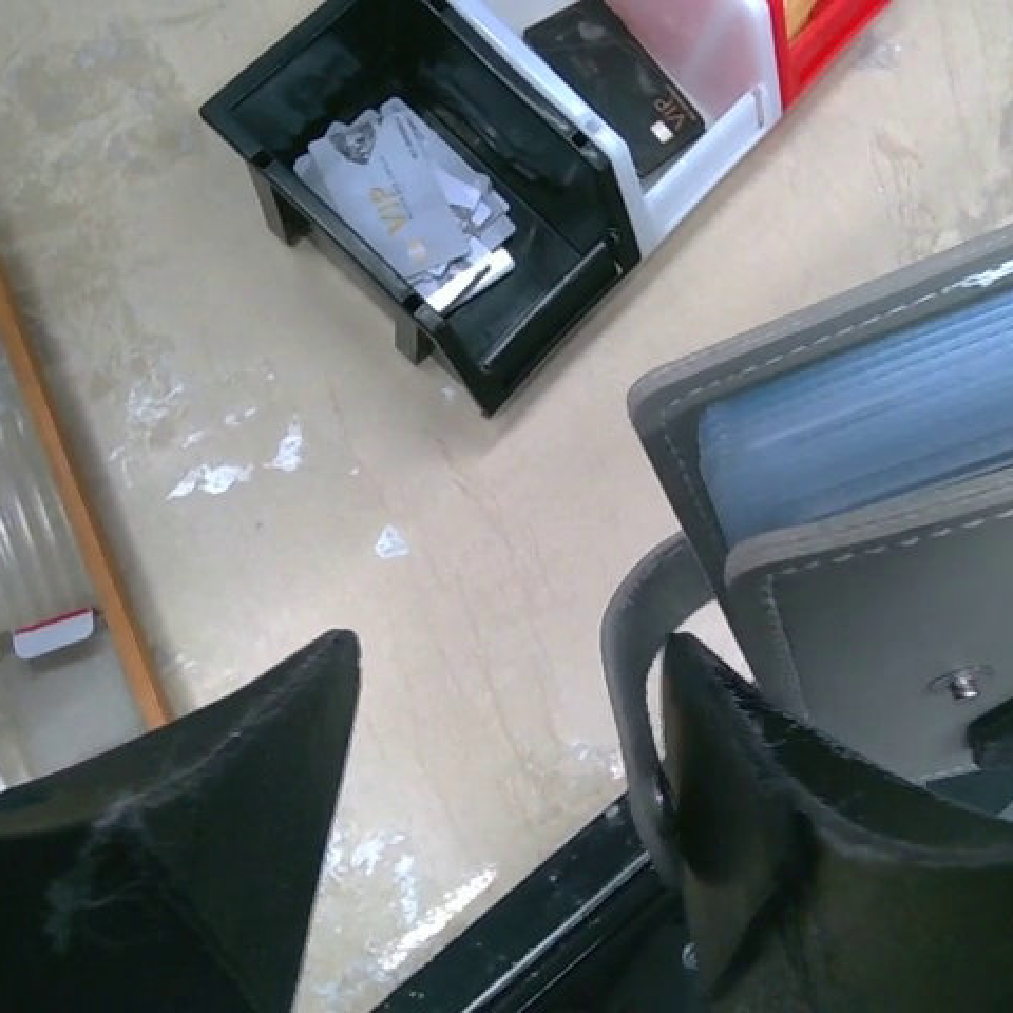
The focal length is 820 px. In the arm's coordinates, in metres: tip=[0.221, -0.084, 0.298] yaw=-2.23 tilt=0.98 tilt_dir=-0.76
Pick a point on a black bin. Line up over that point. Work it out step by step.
Black bin: pixel (357, 53)
Spot straight below the gripper: (454, 635)
Offset right in the picture ≈ -0.056 m
Offset up in the picture ≈ 0.286 m
Picture right, in the arm's axes = (cos(yaw), sin(yaw)) = (cos(-2.23), sin(-2.23)) = (-0.612, -0.790)
Picture up, in the arm's axes = (-sin(yaw), cos(yaw)) = (0.790, -0.612)
Move = offset right × picture right + offset up × picture up = -0.056 × (-0.612, -0.790) + 0.286 × (0.790, -0.612) = (0.260, -0.131) m
New position = tip + move = (0.221, -0.084) + (0.260, -0.131) = (0.481, -0.215) m
Length of the move = √(0.260² + (-0.131)²) = 0.291 m
Lined up to begin with (within 0.02 m)? 0.291 ≥ 0.02, so no
